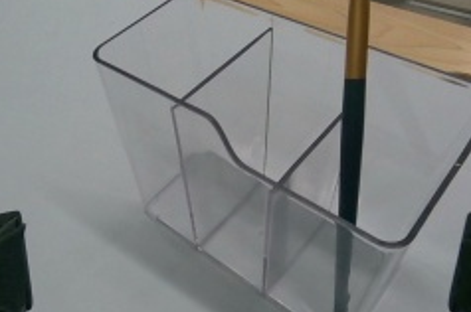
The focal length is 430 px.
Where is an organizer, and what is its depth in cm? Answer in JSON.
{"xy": [222, 74], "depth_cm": 16.1}
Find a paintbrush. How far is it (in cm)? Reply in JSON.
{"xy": [357, 107], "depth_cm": 15.0}
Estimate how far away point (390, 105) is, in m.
0.16
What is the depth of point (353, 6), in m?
0.14
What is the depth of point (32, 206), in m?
0.25
